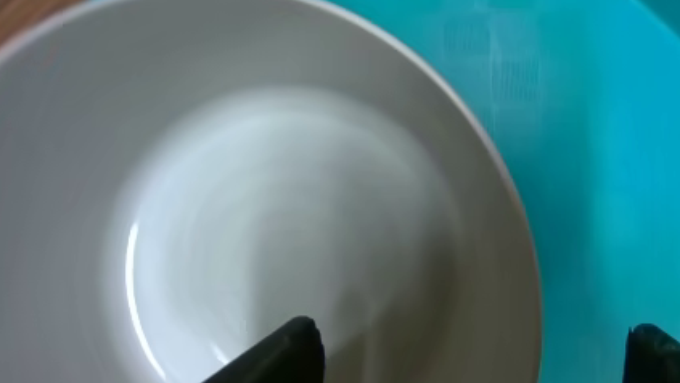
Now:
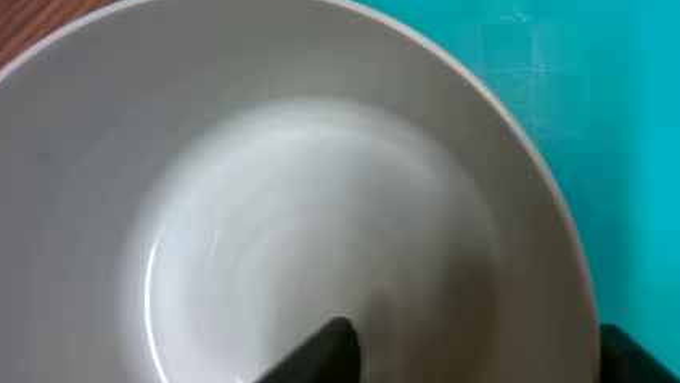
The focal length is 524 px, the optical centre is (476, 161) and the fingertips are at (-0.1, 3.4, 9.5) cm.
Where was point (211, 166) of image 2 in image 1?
[188, 152]
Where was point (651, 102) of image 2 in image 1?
[601, 88]
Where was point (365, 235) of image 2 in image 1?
[339, 216]
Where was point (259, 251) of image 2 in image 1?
[236, 232]
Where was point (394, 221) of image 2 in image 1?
[366, 203]
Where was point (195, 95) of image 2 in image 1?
[172, 85]
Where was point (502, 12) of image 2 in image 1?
[462, 4]
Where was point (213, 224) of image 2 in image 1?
[191, 207]
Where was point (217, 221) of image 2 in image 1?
[196, 204]
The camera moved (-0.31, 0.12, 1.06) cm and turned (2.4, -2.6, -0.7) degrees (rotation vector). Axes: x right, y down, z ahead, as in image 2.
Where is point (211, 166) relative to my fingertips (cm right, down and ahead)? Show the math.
In image 1: (188, 152)
Lens distortion: small
Without the rotation = (188, 152) rotated by (-2.4, 2.6, 0.7) degrees = (218, 171)
Disparity in x = 218 - 211 = 7 px, too small to triangulate
Depth ≈ 12.1 cm
Right of the camera = (x - centre x) × depth / focal length = (211 - 476) × 12.1 / 524 = -6.1 cm
Down from the camera = (y - centre y) × depth / focal length = (166 - 161) × 12.1 / 524 = 0.1 cm
From the fingertips = (right, down, depth) - fingertips = (-6.1, 0.1, 12.1) - (-0.1, 3.4, 9.5) = (-6.0, -3.3, 2.6) cm
Between the fingers? no
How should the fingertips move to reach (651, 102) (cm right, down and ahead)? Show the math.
In image 1: (601, 88)
Lens distortion: small
Without the rotation = (601, 88) rotated by (-2.4, 2.6, 0.7) degrees = (627, 111)
Disparity in x = 627 - 651 = -24 px
Pixels from centre = 627 - 476 = 151 px
Depth = (focal length × move right - pixels from centre × move ahead) / disparity = (524 × (-0.31) - 151 × 1.06) / (-24) = (-162.44 - 160.06) / (-24) = -322.5 / (-24) = 13.4 cm
Right of the camera = (x - centre x) × depth / focal length = (651 - 476) × 13.4 / 524 = 4.5 cm
Down from the camera = (y - centre y) × depth / focal length = (102 - 161) × 13.4 / 524 = -1.5 cm
From the fingertips = (right, down, depth) - fingertips = (4.5, -1.5, 13.4) - (-0.1, 3.4, 9.5) = (4.6, -4.9, 3.9) cm
Between the fingers? no
